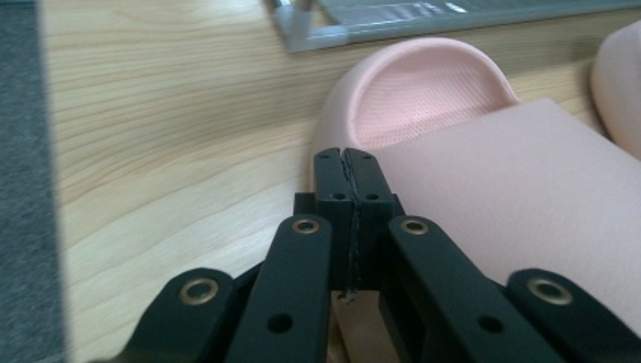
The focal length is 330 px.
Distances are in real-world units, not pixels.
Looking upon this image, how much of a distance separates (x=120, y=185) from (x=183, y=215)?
2.8 cm

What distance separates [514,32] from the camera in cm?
23.6

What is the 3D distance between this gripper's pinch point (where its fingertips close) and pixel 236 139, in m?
0.063

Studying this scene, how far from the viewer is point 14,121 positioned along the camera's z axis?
0.756m

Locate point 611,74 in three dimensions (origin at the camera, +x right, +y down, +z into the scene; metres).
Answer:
(0.184, -0.067, 0.205)

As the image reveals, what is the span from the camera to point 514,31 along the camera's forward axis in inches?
9.35

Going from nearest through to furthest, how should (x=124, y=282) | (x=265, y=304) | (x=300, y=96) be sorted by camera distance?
(x=265, y=304) → (x=124, y=282) → (x=300, y=96)

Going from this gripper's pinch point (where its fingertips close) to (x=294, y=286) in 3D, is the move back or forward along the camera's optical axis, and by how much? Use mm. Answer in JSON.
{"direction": "back", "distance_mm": 49}

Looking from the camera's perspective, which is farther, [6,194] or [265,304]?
[6,194]

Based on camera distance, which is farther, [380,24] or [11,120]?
[11,120]

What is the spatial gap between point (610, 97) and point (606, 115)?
0.011 meters

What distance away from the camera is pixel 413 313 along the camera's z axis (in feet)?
0.229

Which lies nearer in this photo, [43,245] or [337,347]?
[337,347]

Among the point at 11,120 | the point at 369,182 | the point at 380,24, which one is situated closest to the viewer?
the point at 369,182

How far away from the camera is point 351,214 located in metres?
0.083

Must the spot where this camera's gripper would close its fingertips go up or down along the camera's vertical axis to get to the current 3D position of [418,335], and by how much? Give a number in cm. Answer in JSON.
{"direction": "down", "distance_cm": 3.6}

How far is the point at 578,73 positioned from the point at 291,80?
8.26 inches

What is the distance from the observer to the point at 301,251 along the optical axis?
6.8cm

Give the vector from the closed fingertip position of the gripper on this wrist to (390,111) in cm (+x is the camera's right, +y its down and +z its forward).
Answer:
(3.0, -3.0, 5.4)

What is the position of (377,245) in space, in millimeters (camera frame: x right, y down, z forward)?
(14, 16, 83)

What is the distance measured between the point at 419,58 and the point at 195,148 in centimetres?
11.3

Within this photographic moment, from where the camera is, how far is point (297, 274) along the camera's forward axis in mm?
61

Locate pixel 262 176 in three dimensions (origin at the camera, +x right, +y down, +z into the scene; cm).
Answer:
(-2.6, -0.3, 14.6)

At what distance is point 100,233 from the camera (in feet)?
0.399

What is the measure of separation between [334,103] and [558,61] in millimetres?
192

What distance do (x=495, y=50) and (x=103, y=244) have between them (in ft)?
0.819

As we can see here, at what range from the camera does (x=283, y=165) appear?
150 millimetres
